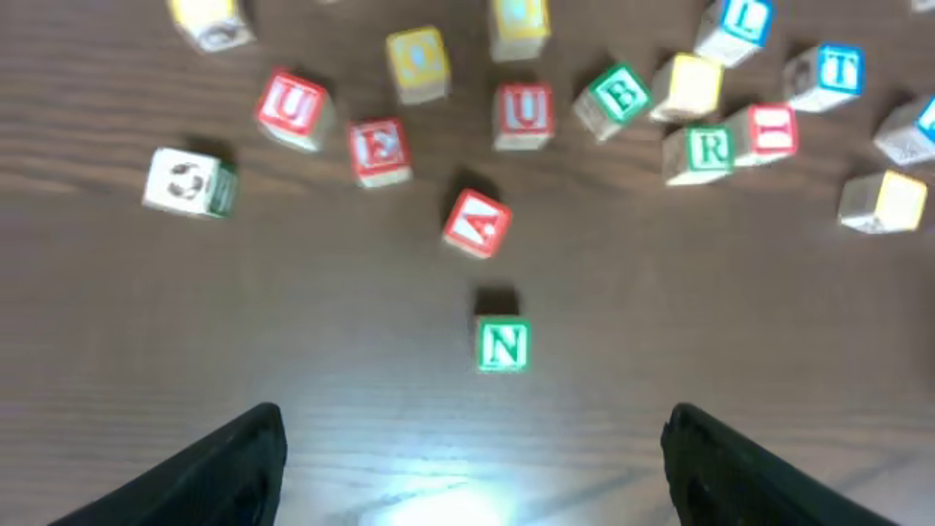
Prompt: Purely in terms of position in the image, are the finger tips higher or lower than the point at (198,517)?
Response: higher

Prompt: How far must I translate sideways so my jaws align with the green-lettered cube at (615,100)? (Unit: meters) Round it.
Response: right by 0.09 m

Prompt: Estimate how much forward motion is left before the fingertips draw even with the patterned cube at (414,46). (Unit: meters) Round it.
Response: 0.23 m

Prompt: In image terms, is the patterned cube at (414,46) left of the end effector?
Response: yes

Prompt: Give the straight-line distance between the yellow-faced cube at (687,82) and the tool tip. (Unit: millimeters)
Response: 273 mm

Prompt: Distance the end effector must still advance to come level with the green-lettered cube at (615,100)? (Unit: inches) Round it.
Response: 9 in

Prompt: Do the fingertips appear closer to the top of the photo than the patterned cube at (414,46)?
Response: no

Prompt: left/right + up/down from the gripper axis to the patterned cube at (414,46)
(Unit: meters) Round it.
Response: left by 0.03 m, up by 0.06 m

